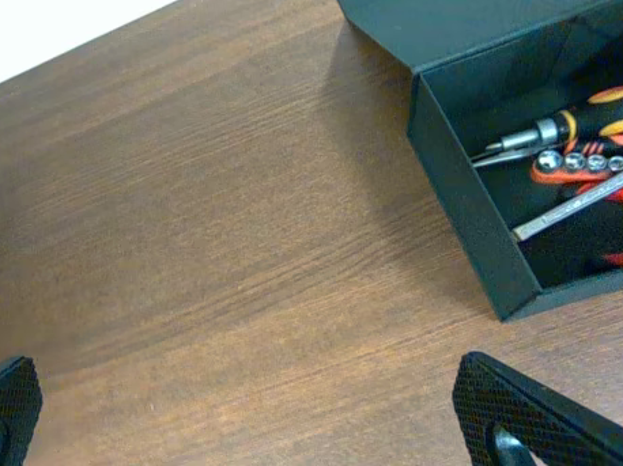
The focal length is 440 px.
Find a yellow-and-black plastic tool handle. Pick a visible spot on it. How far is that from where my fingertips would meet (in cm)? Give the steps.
Where the fingertips would meet: at (245, 378), depth ≈ 9.5 cm
Yellow-and-black plastic tool handle: at (622, 108), depth ≈ 31.8 cm
Ahead = object depth − fingertip depth = 31.8 − 9.5 = 22.3 cm
Right of the fingertips ≈ 27.3 cm
Down from the fingertips ≈ -11.7 cm
Straight-line distance = √(ahead² + right² + down²) = √(22.3² + 27.3² + (-11.7)²) = 37.1 cm
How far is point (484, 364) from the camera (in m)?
0.084
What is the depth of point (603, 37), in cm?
34.3
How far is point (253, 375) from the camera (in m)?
0.352
